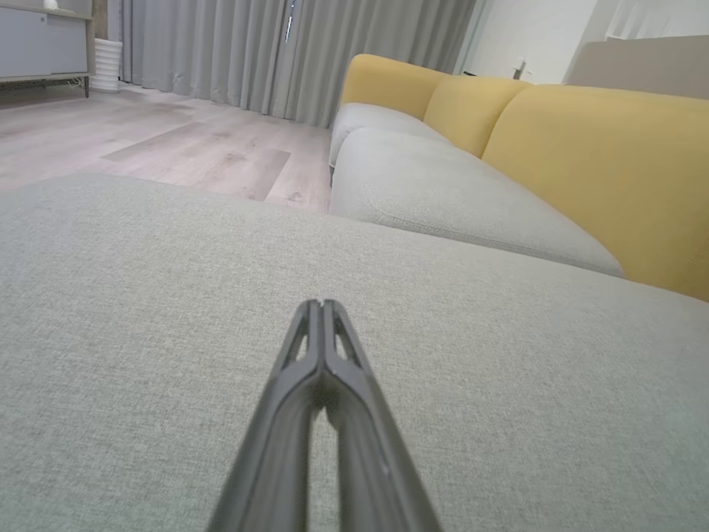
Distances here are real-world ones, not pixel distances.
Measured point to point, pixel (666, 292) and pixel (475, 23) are 3.2 metres apart.
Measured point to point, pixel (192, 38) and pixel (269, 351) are 3.8 metres apart.
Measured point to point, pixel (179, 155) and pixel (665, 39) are 1.9 metres apart.
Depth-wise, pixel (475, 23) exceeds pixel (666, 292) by 2.5 metres.
